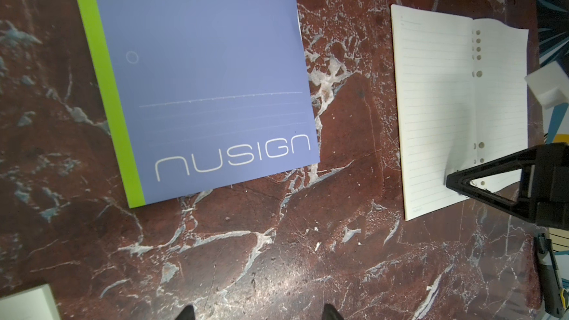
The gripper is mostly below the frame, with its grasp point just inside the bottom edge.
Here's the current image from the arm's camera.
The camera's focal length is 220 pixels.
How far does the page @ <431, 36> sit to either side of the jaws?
right 19.7 cm
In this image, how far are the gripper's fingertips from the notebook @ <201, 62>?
15.1 cm
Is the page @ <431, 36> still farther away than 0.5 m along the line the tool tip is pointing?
no
